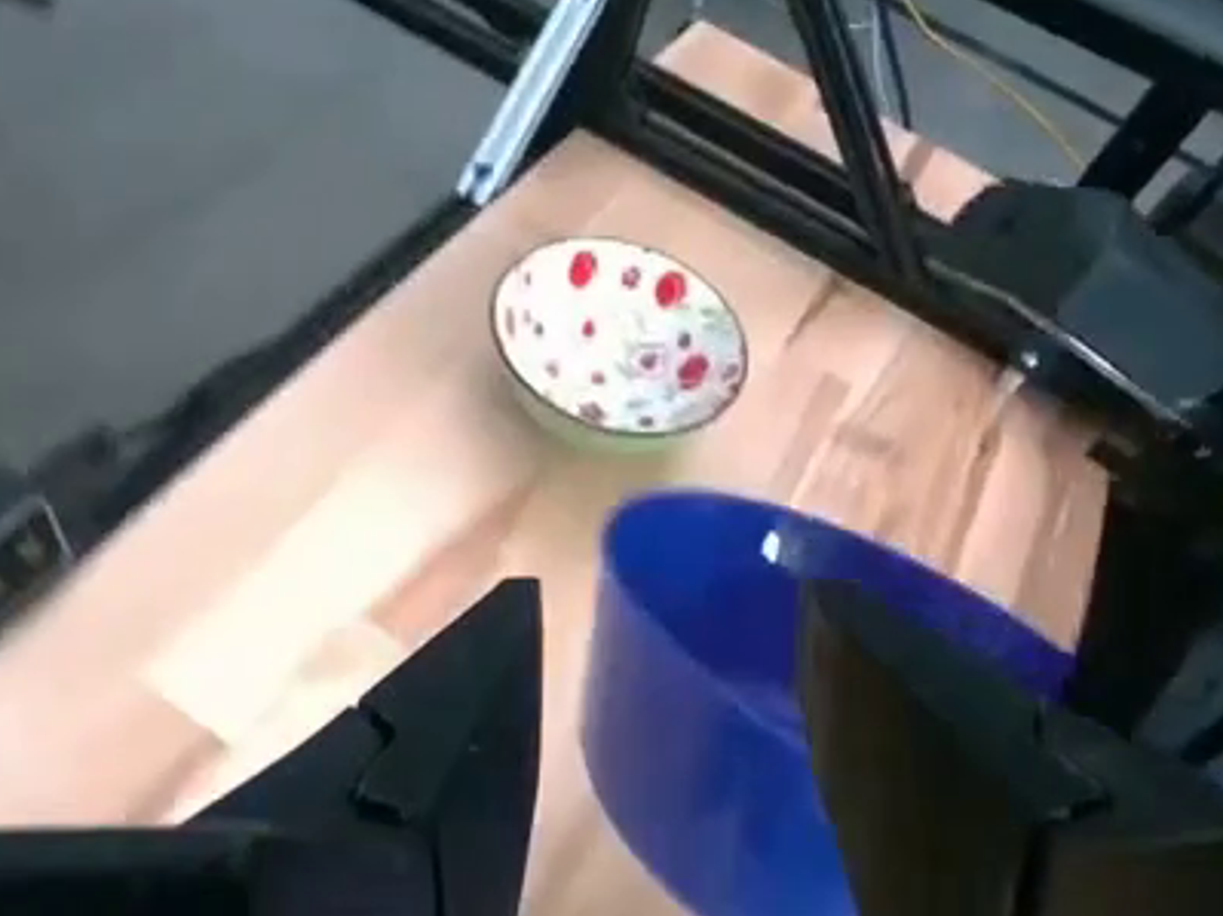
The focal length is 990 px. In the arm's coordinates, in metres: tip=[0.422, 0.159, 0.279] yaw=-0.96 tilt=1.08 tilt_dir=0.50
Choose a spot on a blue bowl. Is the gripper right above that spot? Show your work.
Blue bowl: pixel (694, 736)
Where the gripper would land: below the image
Error right in the image ≈ 0.014 m
Error up in the image ≈ 0.006 m
Image right, in the arm's axes = (cos(yaw), sin(yaw)) = (cos(-0.96), sin(-0.96)) = (0.574, -0.819)
Image up, in the arm's axes = (-sin(yaw), cos(yaw)) = (0.819, 0.574)
Move = error right × image right + error up × image up = 0.014 × (0.574, -0.819) + 0.006 × (0.819, 0.574) = (0.013, -0.008) m
Target = tip + move = (0.422, 0.159) + (0.013, -0.008) = (0.435, 0.151) m
Length of the move = √(0.013² + (-0.008)²) = 0.015 m
Lined up (within 0.02 m)? 0.015 < 0.02, so yes
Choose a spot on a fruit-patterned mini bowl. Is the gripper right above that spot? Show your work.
Fruit-patterned mini bowl: pixel (617, 335)
Where the gripper would land: below the image
Error right in the image ≈ 0.056 m
Error up in the image ≈ 0.324 m
Image right, in the arm's axes = (cos(yaw), sin(yaw)) = (cos(-0.96), sin(-0.96)) = (0.574, -0.819)
Image up, in the arm's axes = (-sin(yaw), cos(yaw)) = (0.819, 0.574)
Move = error right × image right + error up × image up = 0.056 × (0.574, -0.819) + 0.324 × (0.819, 0.574) = (0.297, 0.140) m
Target = tip + move = (0.422, 0.159) + (0.297, 0.140) = (0.719, 0.299) m
Length of the move = √(0.297² + 0.140²) = 0.328 m
Lined up (within 0.02 m)? 0.328 ≥ 0.02, so no
